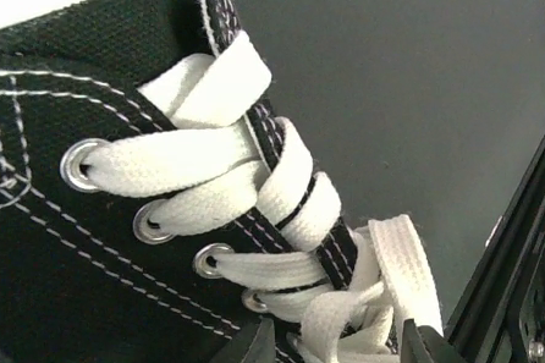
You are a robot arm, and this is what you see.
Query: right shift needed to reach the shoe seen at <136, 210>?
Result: no
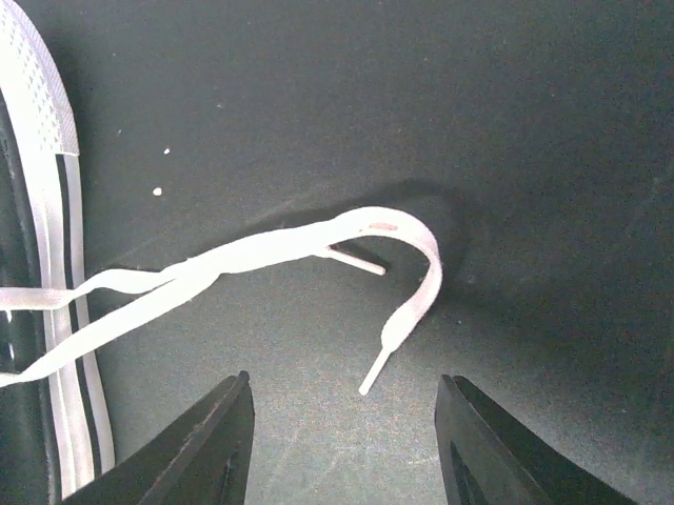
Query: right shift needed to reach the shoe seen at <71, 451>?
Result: no
